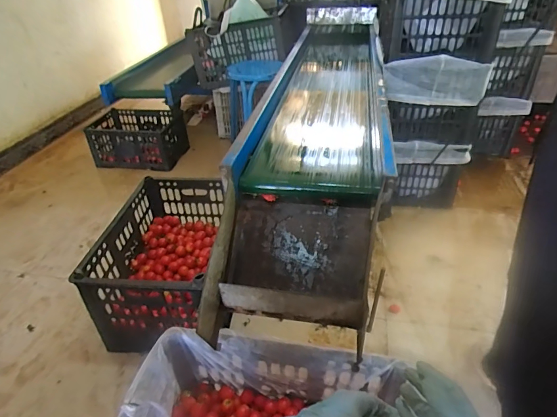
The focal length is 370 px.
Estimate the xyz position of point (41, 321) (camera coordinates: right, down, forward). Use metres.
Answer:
(-0.706, 0.338, 1.116)

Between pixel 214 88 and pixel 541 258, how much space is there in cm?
182.3

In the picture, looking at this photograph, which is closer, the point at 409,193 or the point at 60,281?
the point at 60,281

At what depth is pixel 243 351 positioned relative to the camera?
2.353 feet

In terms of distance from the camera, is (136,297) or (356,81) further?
(356,81)

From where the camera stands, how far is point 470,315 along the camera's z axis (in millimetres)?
1072

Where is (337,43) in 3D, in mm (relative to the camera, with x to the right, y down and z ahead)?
(326, -916, 2076)

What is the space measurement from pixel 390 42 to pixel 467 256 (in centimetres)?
76.6

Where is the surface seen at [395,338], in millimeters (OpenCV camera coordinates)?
(320, 358, 1027)

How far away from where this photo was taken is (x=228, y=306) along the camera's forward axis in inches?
27.96

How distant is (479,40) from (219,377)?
3.989ft

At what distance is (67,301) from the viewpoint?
1177 millimetres

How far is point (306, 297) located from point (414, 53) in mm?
941

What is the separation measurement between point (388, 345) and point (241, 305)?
511 millimetres

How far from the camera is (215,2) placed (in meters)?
2.060

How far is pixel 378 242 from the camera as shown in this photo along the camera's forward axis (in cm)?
135.2

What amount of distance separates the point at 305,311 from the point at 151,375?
298mm

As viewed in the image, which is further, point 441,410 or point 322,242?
point 322,242

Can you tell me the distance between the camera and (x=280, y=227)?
816 millimetres

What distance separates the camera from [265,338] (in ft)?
2.354

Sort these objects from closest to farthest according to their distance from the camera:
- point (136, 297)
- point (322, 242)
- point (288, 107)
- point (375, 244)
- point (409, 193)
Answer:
point (322, 242)
point (136, 297)
point (288, 107)
point (375, 244)
point (409, 193)

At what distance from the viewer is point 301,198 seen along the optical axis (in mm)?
838

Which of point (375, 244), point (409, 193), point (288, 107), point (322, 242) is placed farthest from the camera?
point (409, 193)
